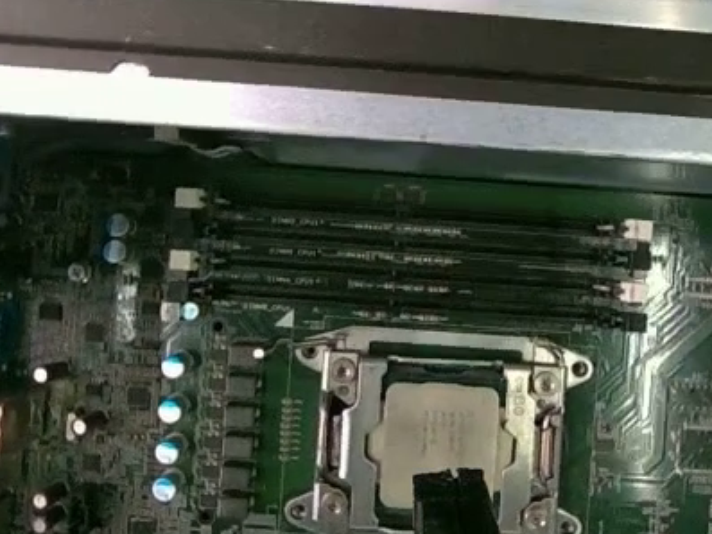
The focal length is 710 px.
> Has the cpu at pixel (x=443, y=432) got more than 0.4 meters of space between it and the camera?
no
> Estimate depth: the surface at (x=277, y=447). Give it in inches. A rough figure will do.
10 inches
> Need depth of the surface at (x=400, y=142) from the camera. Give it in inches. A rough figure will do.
4 inches
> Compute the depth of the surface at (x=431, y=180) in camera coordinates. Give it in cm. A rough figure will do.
25 centimeters
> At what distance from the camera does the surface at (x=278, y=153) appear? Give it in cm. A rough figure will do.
24 centimeters
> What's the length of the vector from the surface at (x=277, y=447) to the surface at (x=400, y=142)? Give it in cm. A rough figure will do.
17 centimeters
